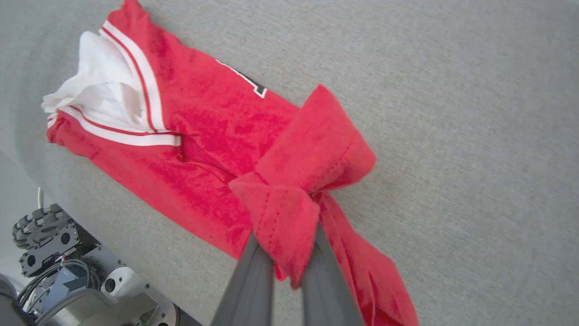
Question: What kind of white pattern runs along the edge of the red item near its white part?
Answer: Stripes

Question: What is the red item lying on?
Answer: The red item is lying on a flat grey surface.

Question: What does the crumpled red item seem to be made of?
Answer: Soft fabric

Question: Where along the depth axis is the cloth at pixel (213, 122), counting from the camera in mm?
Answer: 202 mm

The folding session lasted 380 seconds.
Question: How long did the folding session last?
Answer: The folding session lasted 380 seconds.

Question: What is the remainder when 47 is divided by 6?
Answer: Five

